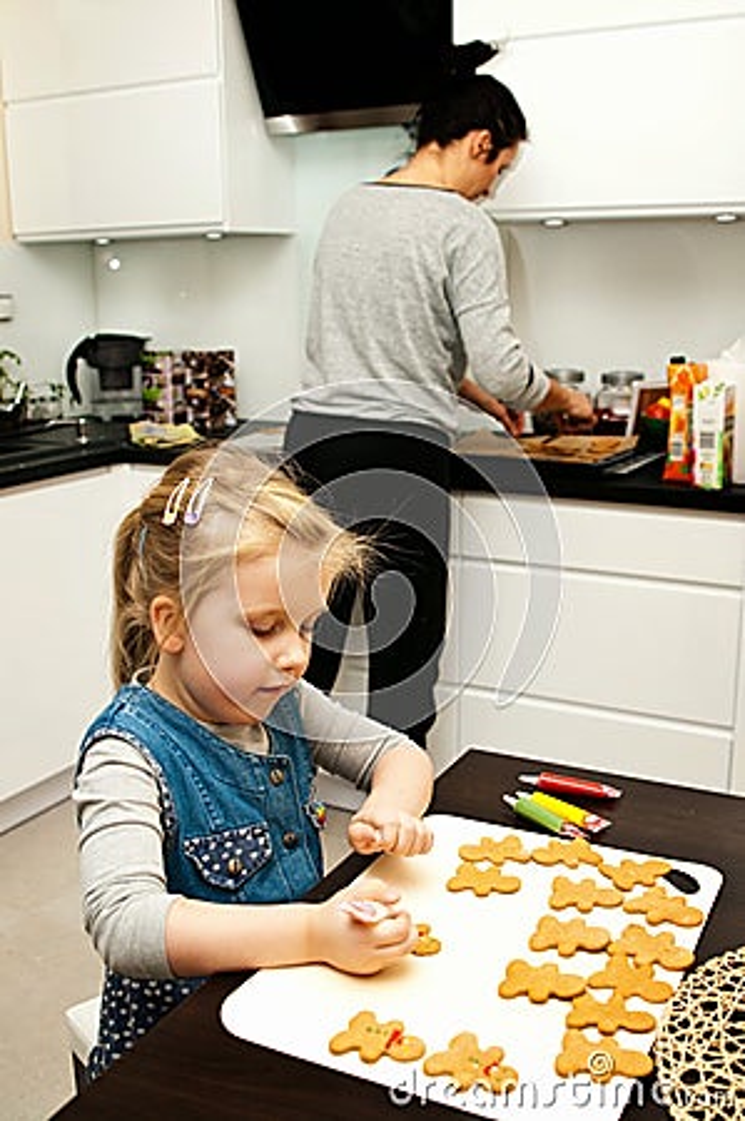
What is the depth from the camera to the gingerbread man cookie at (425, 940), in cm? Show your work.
Opposite edges: (423, 922), (423, 957)
True size parallel to the image plane ≈ 2.5 cm
Size in the image = 957 - 922 = 35 px
Focal length ≈ 1220 px
Depth = focal length × true size / size in the image = 1220 × 2.5 / 35 = 87.1 cm
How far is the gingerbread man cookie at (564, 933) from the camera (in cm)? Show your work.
Opposite edges: (531, 934), (610, 941)
True size parallel to the image plane ≈ 5.7 cm
Size in the image = √((610 - 531)² + (941 - 934)²) = 79 px
Depth = focal length × true size / size in the image = 1220 × 5.7 / 79 = 88.0 cm
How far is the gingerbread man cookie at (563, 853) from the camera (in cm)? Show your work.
Opposite edges: (532, 857), (601, 856)
True size parallel to the image plane ≈ 5.8 cm
Size in the image = √((601 - 532)² + (857 - 856)²) = 69 px
Depth = focal length × true size / size in the image = 1220 × 5.8 / 69 = 102.6 cm
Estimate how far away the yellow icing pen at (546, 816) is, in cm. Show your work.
Opposite edges: (503, 796), (575, 838)
True size parallel to the image plane ≈ 7.3 cm
Size in the image = √((575 - 503)² + (838 - 796)²) = 83 px
Depth = focal length × true size / size in the image = 1220 × 7.3 / 83 = 107.3 cm
